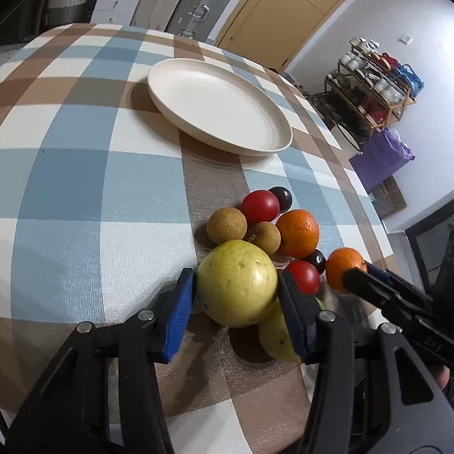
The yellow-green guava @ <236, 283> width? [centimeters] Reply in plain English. Width-wise, the yellow-green guava @ <236, 283> comes in at 4.4 centimeters.
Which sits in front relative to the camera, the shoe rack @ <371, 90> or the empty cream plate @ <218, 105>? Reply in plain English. Between the shoe rack @ <371, 90> and the empty cream plate @ <218, 105>, the one more in the foreground is the empty cream plate.
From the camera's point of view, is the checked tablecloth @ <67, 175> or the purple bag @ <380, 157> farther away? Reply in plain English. Of the purple bag @ <380, 157> and the checked tablecloth @ <67, 175>, the one with the larger depth is the purple bag.
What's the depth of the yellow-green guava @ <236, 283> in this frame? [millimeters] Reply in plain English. Along the camera's viewing axis, the yellow-green guava @ <236, 283> is 103 millimeters out.
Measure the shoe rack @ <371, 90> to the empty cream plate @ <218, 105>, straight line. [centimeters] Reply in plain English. The distance from the shoe rack @ <371, 90> to the empty cream plate @ <218, 105> is 150.2 centimeters.
